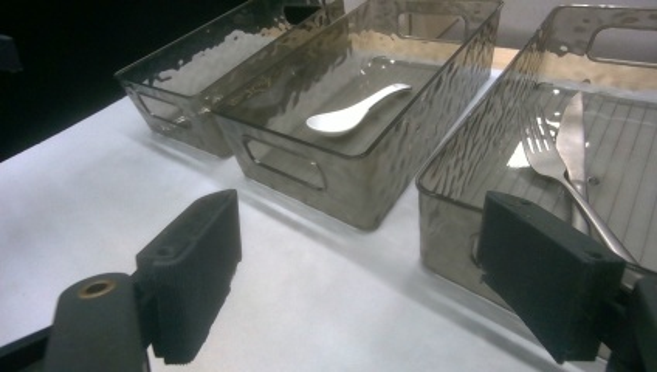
Work out how far the fork at (546, 158) is from the camera's viewpoint. Answer in a sentence.

It's roughly 11in from the lens.

Work out how far point (533, 254) is from the camera's viewpoint. Answer in a sentence.

It's roughly 3in from the lens.

Work out how far point (526, 292) is from the camera's viewpoint. Answer in a sentence.

It's roughly 3in from the lens.

Work out how far point (526, 279) is from the camera's viewpoint. Answer in a sentence.

It's roughly 3in from the lens.

Work out how far point (39, 281) is from the camera's viewpoint. Answer in a sentence.

It's roughly 11in from the lens.

